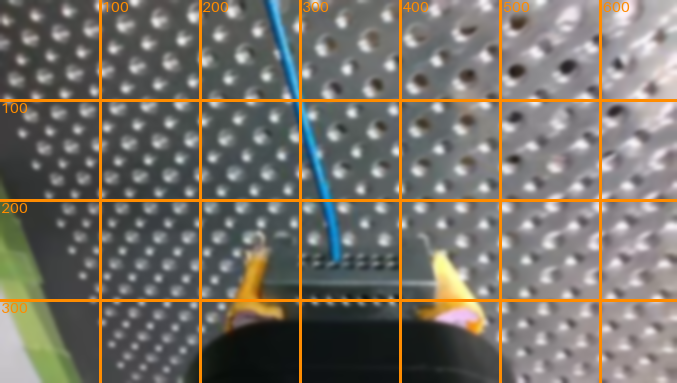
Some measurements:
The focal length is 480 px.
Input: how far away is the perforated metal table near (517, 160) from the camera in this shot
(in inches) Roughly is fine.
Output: The perforated metal table near (517, 160) sits about 9 inches away.
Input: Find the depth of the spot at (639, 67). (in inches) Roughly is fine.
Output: It's about 8 inches away.
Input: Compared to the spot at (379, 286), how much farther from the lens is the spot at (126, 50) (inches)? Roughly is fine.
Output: 5 inches more distance.
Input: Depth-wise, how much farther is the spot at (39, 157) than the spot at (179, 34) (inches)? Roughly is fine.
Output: 2 inches behind.
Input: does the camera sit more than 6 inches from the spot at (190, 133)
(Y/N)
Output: Y
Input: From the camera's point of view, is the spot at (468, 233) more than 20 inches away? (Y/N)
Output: N
